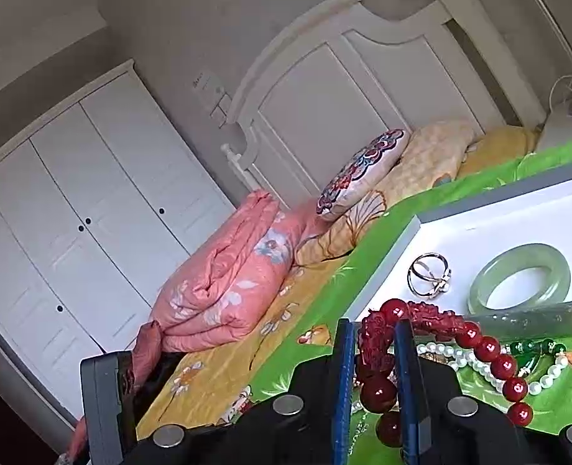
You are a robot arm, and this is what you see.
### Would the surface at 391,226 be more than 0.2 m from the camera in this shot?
Yes

